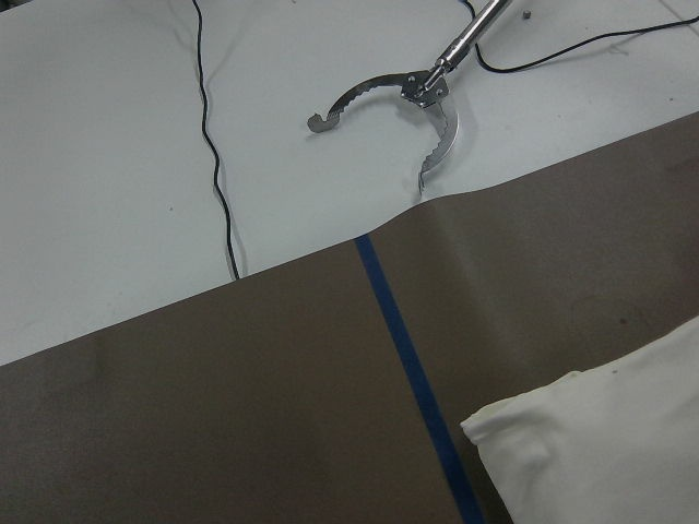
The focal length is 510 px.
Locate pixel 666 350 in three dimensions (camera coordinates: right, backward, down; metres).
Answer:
(0.165, -0.263, 0.045)

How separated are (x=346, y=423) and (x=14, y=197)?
50.8 centimetres

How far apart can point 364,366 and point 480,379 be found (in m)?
0.067

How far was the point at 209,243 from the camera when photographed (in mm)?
501

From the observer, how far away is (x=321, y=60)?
23.75 inches

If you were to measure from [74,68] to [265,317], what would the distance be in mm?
558

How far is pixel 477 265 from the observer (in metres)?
0.320

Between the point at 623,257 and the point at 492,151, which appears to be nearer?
the point at 623,257

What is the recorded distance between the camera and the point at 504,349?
0.958ft

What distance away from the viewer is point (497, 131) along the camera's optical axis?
50.6 cm

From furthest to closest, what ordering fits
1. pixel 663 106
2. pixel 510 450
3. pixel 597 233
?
1. pixel 663 106
2. pixel 597 233
3. pixel 510 450

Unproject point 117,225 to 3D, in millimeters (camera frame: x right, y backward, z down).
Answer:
(-244, -532, -41)

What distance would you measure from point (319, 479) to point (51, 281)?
38.2 cm

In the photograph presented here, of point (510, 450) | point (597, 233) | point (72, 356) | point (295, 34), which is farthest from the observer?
point (295, 34)

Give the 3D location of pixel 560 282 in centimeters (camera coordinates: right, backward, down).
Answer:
(12.7, -30.6, 1.0)

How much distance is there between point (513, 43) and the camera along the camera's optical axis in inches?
22.13

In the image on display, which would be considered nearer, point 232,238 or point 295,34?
point 232,238

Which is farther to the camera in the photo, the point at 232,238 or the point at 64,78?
the point at 64,78

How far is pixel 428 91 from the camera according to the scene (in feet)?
1.697

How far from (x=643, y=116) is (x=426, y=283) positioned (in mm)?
325

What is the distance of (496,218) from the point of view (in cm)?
33.4

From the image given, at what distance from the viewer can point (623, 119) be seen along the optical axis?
0.487 meters

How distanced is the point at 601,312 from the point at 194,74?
54.5 cm
